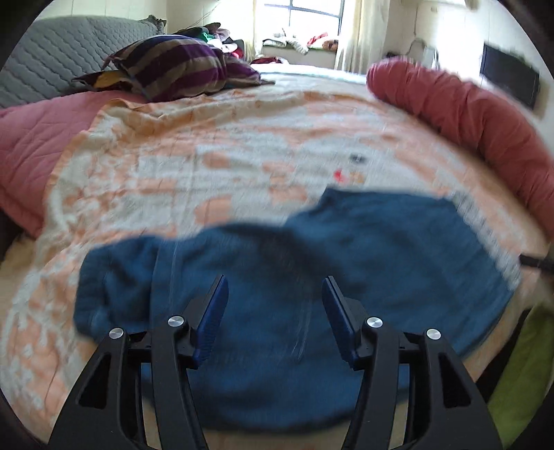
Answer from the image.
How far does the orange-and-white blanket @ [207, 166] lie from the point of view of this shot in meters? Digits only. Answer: 0.306
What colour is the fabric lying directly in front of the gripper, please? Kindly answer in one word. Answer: Blue
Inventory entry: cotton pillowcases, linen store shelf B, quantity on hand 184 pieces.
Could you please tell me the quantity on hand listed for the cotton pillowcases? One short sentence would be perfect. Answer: The quantity on hand is 184 pieces.
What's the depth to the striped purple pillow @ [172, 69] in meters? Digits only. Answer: 0.416
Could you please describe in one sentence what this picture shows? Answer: A dark two-fingered gripper reaches over a bed where a piece of dark blue fabric lies spread on a patterned cover, with pillows or cushions around it and a window in the background.
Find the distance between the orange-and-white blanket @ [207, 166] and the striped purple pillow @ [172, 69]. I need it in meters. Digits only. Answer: 0.403
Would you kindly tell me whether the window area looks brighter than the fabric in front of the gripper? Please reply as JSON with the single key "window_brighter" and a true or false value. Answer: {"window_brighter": true}
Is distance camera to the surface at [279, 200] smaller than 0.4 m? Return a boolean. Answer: true
